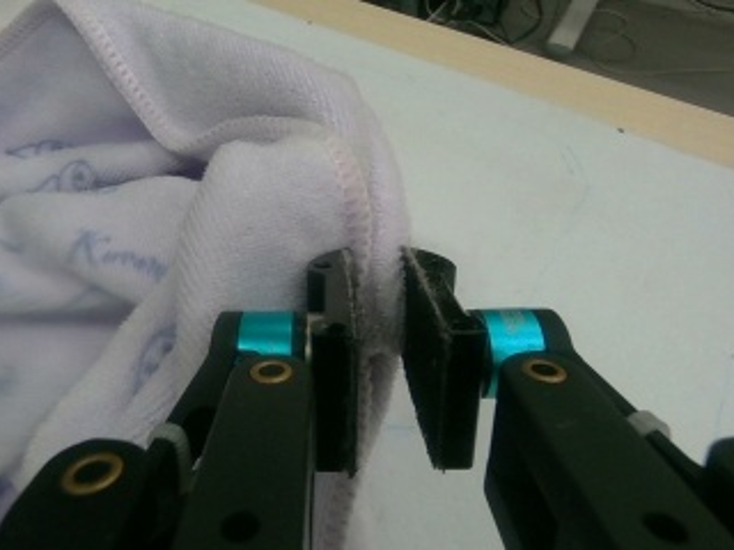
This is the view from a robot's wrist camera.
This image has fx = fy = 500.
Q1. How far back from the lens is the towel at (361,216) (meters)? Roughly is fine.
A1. About 0.12 meters.

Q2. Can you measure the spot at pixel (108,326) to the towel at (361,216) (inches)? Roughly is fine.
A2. Estimated: 4 inches.

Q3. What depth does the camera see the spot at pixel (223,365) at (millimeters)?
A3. The depth is 77 millimeters.

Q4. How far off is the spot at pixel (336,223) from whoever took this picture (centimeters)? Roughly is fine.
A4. Its depth is about 12 centimeters.

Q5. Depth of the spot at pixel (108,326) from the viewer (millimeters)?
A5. It's about 171 millimeters away.

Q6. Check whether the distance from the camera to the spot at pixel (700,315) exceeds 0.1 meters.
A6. Yes.

